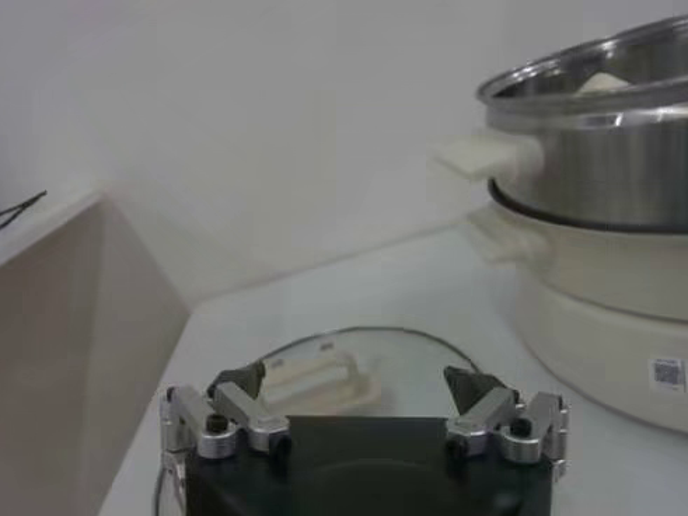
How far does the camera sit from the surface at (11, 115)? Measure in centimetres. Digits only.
58.8
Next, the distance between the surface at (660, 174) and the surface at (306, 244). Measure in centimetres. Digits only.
50.2
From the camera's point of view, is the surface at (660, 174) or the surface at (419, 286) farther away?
surface at (419, 286)
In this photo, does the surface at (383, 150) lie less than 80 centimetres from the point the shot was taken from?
Yes
